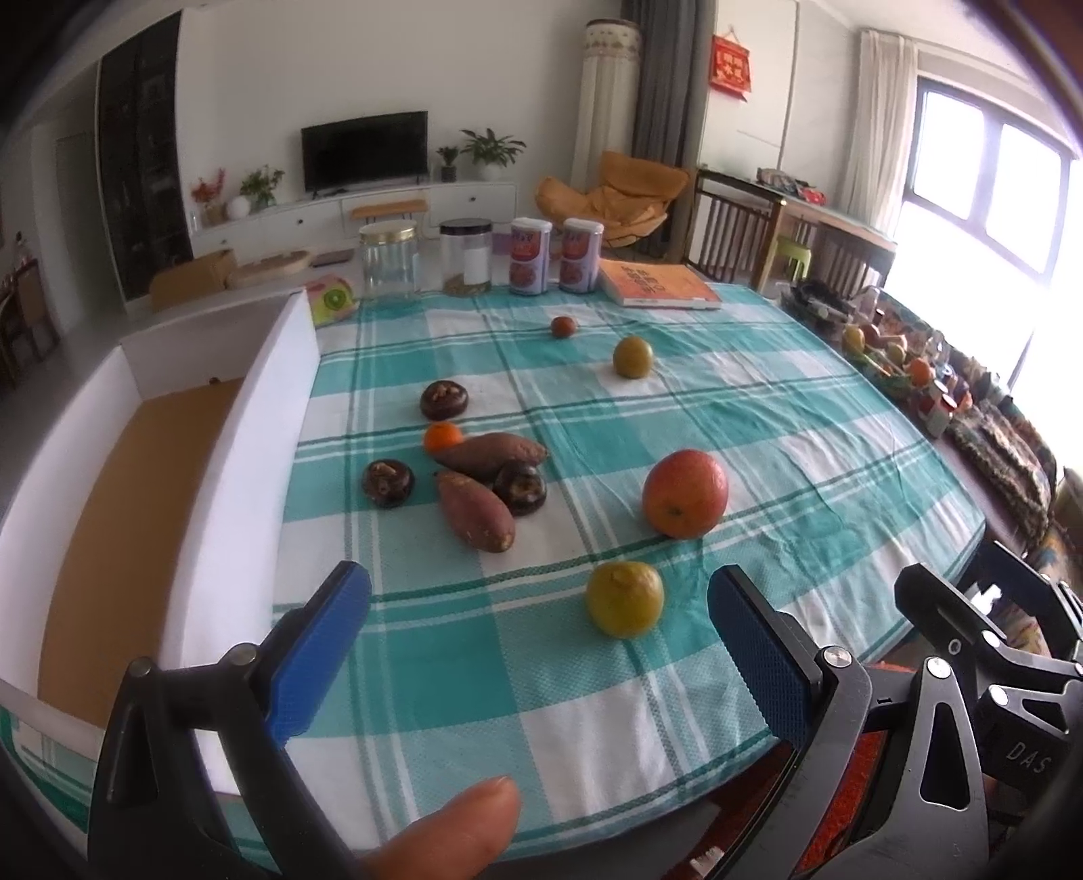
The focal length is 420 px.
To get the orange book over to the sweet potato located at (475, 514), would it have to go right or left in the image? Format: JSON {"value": "left"}
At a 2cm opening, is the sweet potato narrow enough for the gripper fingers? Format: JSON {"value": false}
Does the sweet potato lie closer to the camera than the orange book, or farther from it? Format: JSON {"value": "closer"}
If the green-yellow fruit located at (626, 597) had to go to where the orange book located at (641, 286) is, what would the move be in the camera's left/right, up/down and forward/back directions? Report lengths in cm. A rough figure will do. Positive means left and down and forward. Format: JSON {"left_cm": -12, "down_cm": -36, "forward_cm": 42}
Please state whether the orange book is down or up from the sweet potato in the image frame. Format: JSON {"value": "up"}
